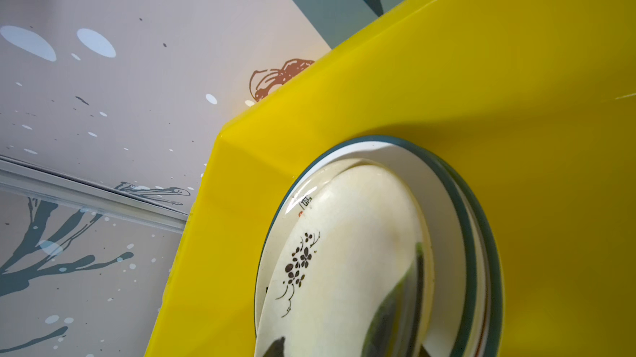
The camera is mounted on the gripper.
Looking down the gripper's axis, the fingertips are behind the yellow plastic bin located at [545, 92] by 0.08m.
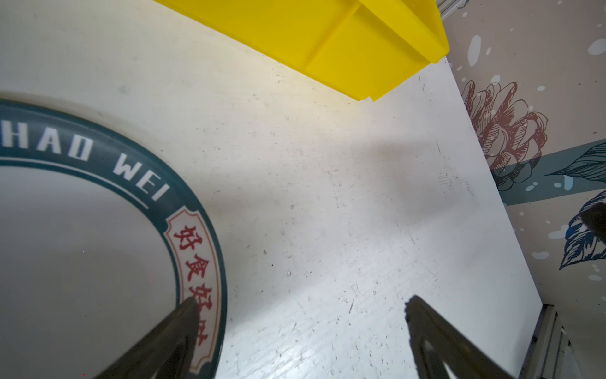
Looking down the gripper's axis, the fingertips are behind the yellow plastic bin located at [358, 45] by 0.16m.
